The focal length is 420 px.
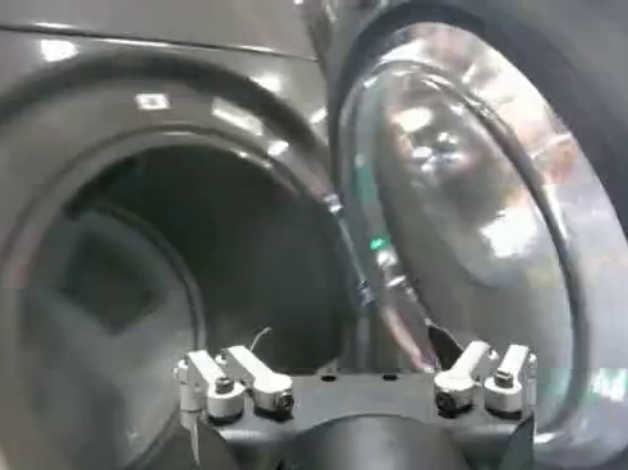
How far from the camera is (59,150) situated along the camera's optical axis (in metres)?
0.375

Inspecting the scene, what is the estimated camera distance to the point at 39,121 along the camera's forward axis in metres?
0.370

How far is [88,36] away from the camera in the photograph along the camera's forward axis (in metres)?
0.428

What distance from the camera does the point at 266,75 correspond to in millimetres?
618

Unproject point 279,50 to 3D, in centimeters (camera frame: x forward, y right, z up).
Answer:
(66.7, -5.3, 28.9)

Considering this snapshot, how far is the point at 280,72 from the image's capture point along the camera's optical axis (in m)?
0.654

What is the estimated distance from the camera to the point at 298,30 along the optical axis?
725 mm

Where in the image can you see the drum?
[117, 294]

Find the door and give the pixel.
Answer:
(500,242)

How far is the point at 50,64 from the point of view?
38.6 centimetres

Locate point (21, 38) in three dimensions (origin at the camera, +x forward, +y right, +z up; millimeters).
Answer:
(376, -252, 169)

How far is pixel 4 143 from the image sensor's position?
34.5cm

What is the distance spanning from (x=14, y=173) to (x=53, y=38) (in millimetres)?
142
